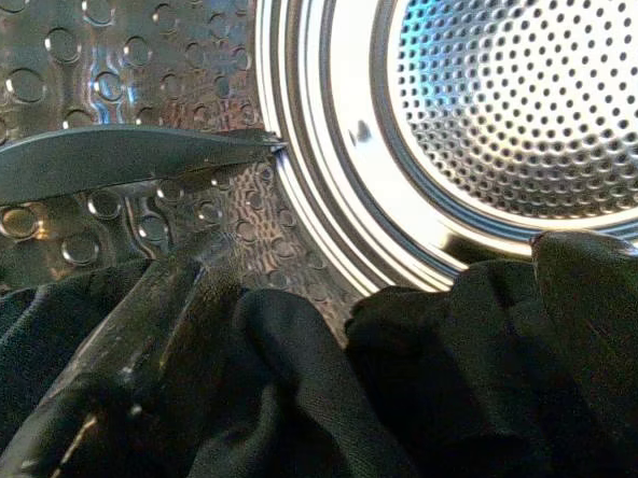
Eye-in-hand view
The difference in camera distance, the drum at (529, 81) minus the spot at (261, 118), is -0.069 m.
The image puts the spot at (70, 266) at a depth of 0.282 m.
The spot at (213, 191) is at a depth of 0.412 m.
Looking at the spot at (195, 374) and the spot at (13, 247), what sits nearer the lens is the spot at (195, 374).
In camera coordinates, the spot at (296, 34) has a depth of 0.468 m.
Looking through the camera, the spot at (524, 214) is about 0.443 m away.
